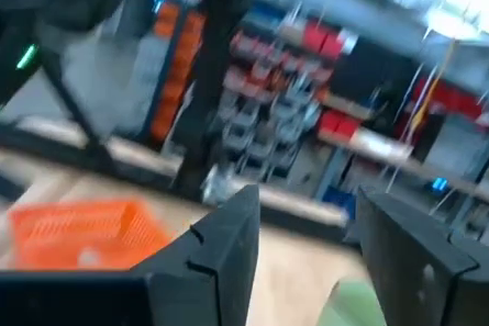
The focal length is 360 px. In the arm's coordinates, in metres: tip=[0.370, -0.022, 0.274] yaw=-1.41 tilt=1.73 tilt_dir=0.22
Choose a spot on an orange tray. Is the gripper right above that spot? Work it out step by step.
Orange tray: at (86, 235)
Spot straight below the gripper: below the image
Error right in the image ≈ -0.174 m
Error up in the image ≈ 0.316 m
Image right, in the arm's axes = (cos(yaw), sin(yaw)) = (cos(-1.41), sin(-1.41)) = (0.160, -0.987)
Image up, in the arm's axes = (-sin(yaw), cos(yaw)) = (0.987, 0.160)
Move = error right × image right + error up × image up = -0.174 × (0.160, -0.987) + 0.316 × (0.987, 0.160) = (0.284, 0.222) m
Target = tip + move = (0.370, -0.022) + (0.284, 0.222) = (0.654, 0.200) m
Distance to move = √(0.284² + 0.222²) = 0.360 m
Lined up (within 0.02 m)? 0.360 ≥ 0.02, so no
